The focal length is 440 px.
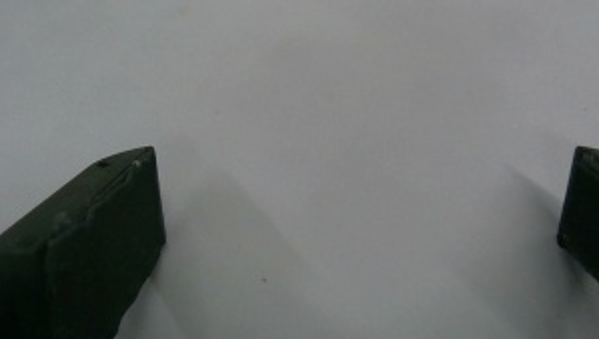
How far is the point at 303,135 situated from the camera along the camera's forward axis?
0.11m

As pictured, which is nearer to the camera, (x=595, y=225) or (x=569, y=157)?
(x=595, y=225)

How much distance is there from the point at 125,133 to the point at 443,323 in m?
0.09

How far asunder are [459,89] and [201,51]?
0.07 meters

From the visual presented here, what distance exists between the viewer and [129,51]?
0.12 metres

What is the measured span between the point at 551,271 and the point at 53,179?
0.384 ft

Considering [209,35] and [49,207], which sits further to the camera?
[209,35]

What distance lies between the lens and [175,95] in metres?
0.12

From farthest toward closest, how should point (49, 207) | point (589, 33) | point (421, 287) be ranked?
point (589, 33)
point (421, 287)
point (49, 207)

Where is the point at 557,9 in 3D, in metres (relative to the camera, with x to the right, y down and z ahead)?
(0.076, -0.047, 0.121)

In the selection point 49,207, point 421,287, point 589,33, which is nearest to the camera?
point 49,207

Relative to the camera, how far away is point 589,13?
0.394 ft

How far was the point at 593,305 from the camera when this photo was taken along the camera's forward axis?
0.297ft

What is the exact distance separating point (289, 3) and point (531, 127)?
7.6cm

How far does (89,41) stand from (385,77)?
8.5 centimetres

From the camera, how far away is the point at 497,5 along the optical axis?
12.3cm

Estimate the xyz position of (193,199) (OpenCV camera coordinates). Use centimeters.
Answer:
(-2.5, 0.7, 10.5)

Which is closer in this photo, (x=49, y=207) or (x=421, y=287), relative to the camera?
(x=49, y=207)

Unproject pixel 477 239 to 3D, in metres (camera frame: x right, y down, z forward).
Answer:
(0.040, 0.016, 0.097)

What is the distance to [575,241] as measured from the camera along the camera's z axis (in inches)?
3.27

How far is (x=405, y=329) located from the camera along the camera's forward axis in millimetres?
91

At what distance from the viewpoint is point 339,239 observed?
9.9cm
